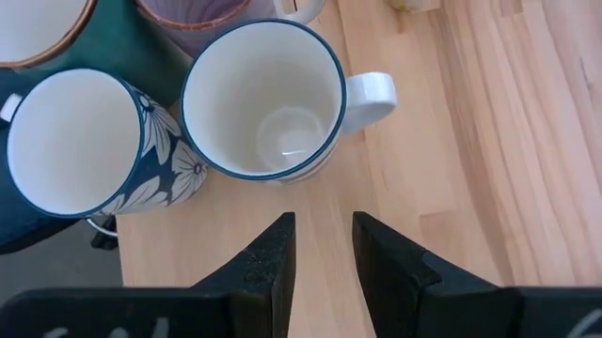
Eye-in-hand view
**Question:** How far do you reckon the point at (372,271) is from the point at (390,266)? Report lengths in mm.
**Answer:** 13 millimeters

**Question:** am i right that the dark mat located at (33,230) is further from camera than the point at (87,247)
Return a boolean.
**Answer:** false

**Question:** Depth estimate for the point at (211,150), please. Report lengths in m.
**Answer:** 0.159 meters

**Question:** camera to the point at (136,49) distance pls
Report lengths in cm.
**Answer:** 20.1 centimeters

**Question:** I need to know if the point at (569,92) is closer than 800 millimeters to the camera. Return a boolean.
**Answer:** true

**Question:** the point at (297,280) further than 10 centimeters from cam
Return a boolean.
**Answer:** true

